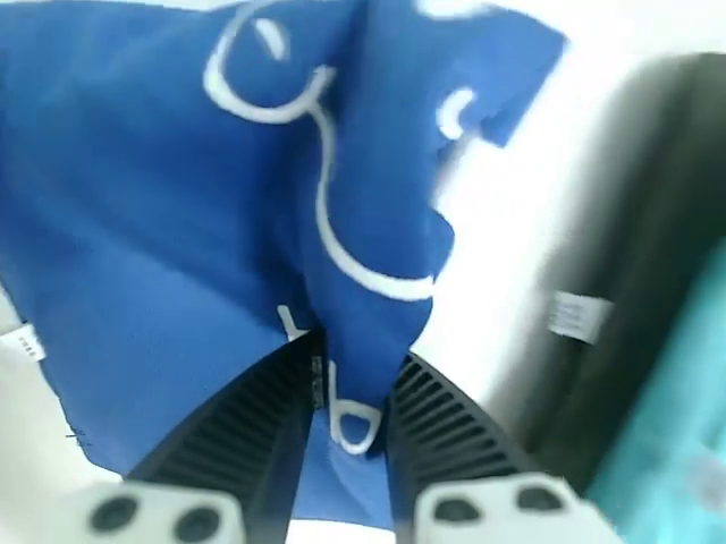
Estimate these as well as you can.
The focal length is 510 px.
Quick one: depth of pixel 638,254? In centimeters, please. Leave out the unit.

13.6

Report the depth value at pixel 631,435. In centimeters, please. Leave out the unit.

14.0

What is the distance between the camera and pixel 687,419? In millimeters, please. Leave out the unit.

125

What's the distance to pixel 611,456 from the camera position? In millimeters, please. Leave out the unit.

147

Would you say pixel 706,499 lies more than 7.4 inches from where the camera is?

No

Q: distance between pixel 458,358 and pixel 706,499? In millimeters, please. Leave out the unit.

80

